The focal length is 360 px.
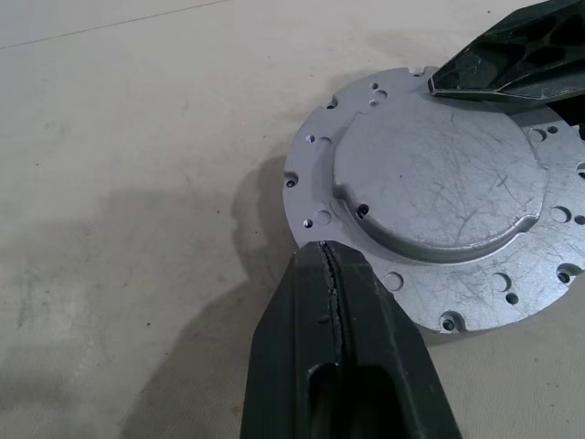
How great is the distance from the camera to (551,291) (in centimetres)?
9.3

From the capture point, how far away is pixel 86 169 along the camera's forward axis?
0.16 m

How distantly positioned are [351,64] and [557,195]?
0.13m

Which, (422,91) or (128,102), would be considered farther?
(128,102)

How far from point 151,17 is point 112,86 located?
70mm

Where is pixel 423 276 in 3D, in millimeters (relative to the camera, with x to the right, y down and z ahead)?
(35, 15, 98)

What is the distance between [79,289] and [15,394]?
0.114ft

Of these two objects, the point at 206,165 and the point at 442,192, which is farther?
the point at 206,165

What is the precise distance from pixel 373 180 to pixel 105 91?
0.518 feet

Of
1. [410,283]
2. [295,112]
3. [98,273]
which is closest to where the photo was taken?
[410,283]

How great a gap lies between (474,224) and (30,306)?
0.14 metres

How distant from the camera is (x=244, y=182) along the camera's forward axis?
0.511 ft

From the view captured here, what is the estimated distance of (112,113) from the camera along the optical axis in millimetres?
180

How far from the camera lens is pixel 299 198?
0.377ft

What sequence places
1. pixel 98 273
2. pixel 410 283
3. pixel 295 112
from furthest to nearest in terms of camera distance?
pixel 295 112 > pixel 98 273 > pixel 410 283

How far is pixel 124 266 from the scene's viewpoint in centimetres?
13.2

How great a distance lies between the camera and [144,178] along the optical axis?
15.8 cm

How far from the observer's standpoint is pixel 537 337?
118mm

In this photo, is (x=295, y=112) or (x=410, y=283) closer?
(x=410, y=283)

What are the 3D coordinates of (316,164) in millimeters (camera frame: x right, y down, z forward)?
(8, -19, 121)

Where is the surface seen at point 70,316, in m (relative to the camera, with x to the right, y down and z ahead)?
(-0.074, 0.033, 0.120)

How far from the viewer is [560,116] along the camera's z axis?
118 mm

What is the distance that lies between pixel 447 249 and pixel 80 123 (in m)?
0.17
